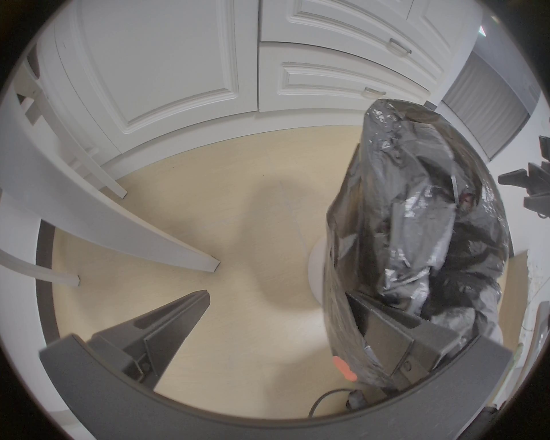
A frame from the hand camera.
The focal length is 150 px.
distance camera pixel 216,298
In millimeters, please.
257 mm
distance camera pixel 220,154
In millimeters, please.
388 mm
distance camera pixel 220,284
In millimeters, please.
268 mm
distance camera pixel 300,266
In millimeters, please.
292 mm
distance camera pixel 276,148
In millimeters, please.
409 mm
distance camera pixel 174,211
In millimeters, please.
317 mm
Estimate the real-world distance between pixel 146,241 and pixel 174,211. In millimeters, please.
268 mm
